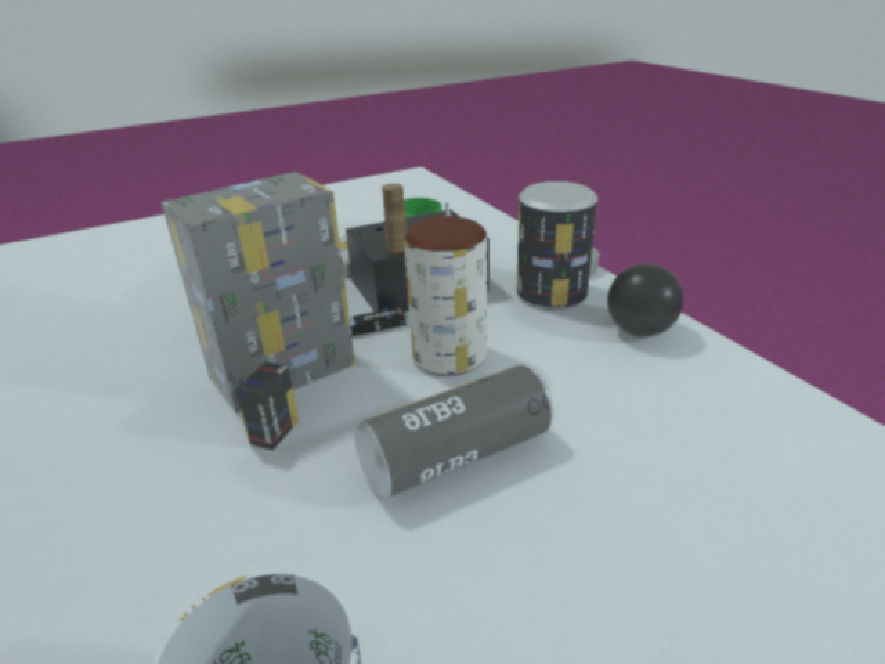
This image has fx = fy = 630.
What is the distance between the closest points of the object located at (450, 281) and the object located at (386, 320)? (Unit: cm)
3.7 centimetres.
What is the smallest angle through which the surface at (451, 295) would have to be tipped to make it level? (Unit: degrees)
90 degrees.
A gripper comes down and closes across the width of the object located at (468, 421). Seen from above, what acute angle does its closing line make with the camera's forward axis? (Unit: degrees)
29 degrees.
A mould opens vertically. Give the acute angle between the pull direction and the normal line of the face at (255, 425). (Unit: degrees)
90 degrees.
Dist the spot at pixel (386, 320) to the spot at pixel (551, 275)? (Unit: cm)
16.4 centimetres.
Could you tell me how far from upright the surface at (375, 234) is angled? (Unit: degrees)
89 degrees.
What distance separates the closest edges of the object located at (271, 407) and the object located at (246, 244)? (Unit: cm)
2.3 centimetres.
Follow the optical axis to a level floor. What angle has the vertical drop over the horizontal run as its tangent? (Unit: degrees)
31 degrees.
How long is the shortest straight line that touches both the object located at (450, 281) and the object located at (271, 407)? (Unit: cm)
11.3 centimetres.
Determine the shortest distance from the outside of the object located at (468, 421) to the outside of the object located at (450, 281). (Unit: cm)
5.5 centimetres.
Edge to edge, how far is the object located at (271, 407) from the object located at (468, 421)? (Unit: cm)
6.8 centimetres.
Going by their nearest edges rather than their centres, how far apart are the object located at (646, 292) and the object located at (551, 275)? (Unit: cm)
3.5 centimetres.
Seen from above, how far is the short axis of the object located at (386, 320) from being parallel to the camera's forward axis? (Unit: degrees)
20 degrees.
